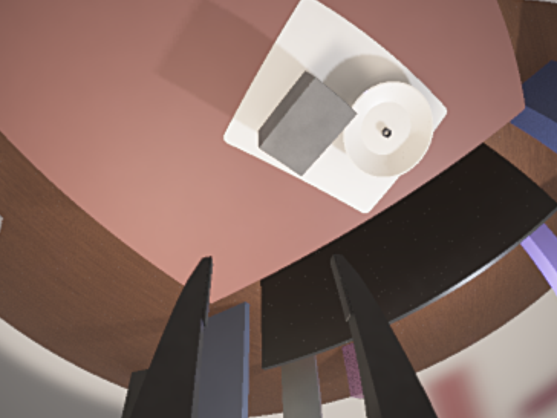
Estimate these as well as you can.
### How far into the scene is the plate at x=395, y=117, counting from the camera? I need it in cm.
41.7 cm

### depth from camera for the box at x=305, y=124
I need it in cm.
34.7 cm

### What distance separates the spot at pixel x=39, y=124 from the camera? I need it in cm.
35.1 cm

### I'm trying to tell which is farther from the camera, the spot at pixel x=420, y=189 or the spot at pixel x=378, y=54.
The spot at pixel x=420, y=189

